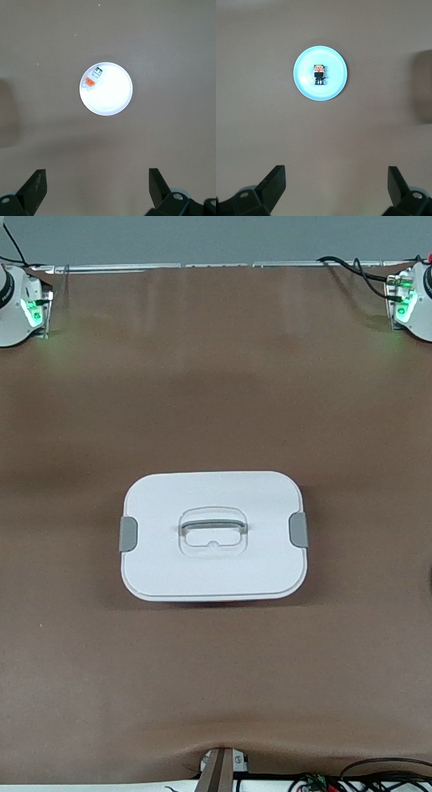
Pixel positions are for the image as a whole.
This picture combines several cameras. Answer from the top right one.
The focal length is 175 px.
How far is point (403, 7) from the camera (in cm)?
58.1
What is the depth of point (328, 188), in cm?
66.4
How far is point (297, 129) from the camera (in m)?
0.64
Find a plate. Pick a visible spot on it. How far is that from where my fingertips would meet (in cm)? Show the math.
Where the fingertips would meet: at (336, 175), depth: about 16.4 cm
Plate: at (336, 85), depth: about 60.9 cm
Ahead = object depth - fingertip depth = 60.9 - 16.4 = 44.5 cm
Right of the fingertips: about -3.0 cm
Down from the fingertips: about -14.7 cm
Total distance = sqrt(ahead^2 + right^2 + down^2) = sqrt(44.5^2 + (-3.0)^2 + (-14.7)^2) = 47.0 cm
